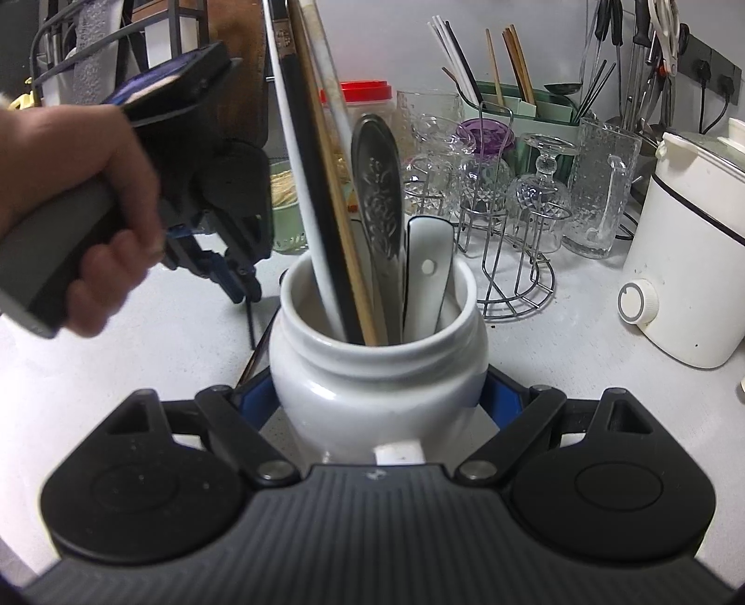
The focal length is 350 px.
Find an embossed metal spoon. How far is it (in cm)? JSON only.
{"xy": [376, 166], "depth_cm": 9.0}
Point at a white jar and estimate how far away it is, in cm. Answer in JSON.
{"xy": [355, 404], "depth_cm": 8.6}
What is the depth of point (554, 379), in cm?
22.4
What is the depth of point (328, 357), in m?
0.084
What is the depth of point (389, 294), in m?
0.107
